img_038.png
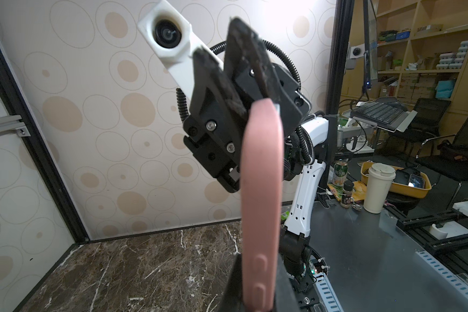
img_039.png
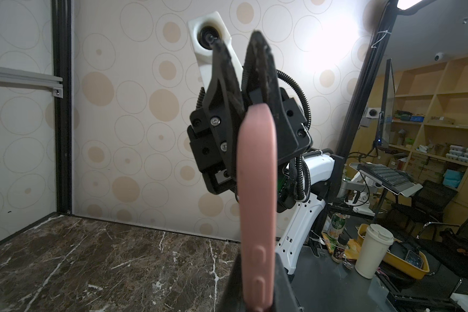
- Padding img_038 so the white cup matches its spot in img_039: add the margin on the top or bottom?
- Top
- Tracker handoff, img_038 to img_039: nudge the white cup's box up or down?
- Down
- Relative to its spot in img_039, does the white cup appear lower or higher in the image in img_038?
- Higher
